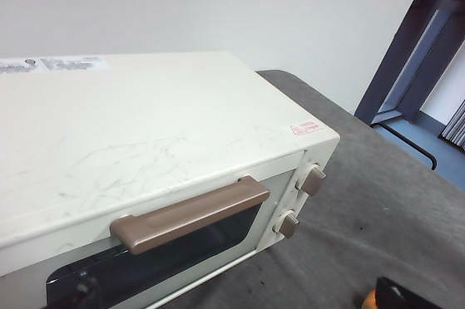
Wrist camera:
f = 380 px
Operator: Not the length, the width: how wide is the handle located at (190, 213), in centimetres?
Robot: Looks like 2.5 cm.
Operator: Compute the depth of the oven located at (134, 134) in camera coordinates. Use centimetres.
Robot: Depth: 30.7 cm.
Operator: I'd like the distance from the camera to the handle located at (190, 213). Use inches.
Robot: Looks like 10.9 in.
